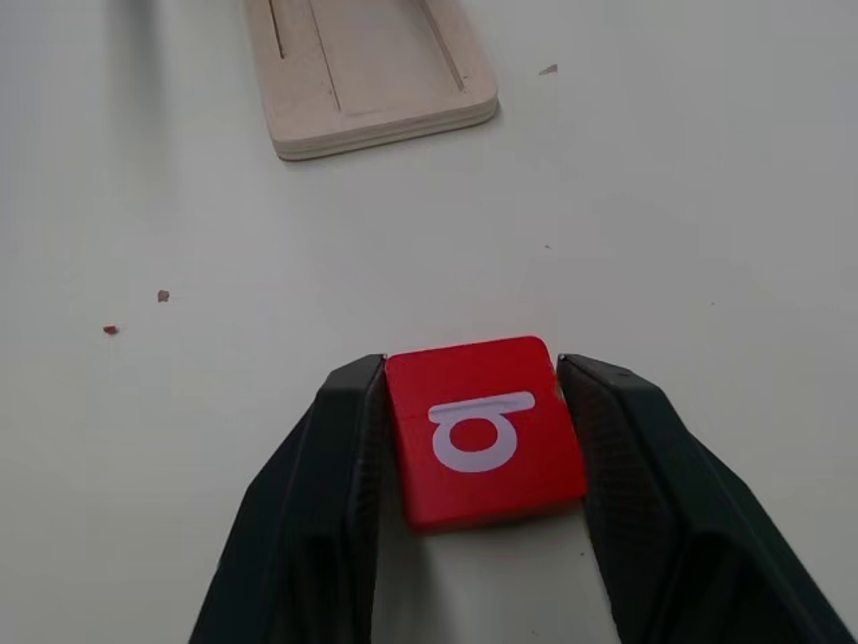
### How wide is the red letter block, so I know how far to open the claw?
Approximately 0.030 m.

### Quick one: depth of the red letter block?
Approximately 0.089 m.

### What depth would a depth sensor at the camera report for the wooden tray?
Approximately 0.145 m.

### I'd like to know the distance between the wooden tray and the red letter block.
Approximately 0.106 m.

